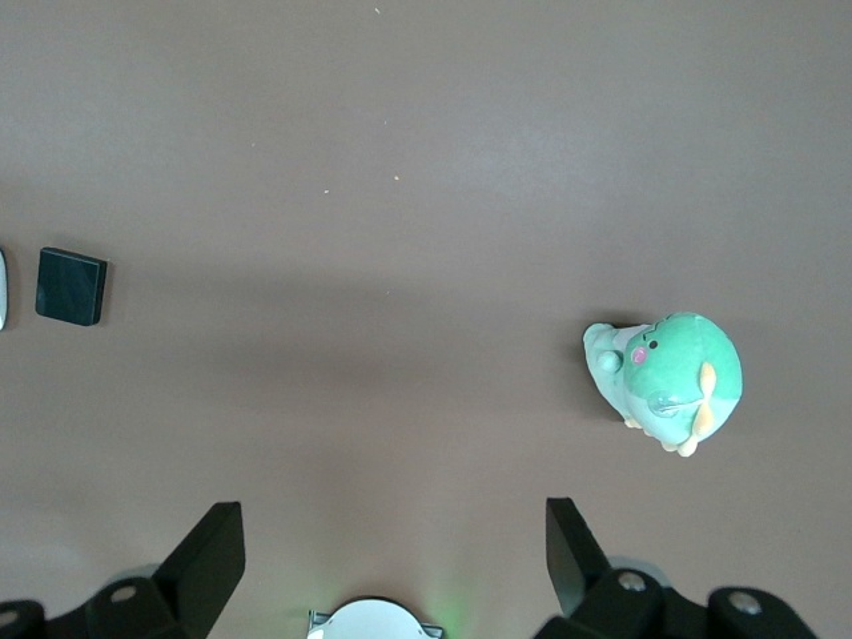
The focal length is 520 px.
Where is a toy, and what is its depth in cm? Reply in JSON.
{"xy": [670, 373], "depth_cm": 45.8}
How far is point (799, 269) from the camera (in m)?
0.60
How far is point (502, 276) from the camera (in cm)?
61.5
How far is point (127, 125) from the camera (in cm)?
59.3
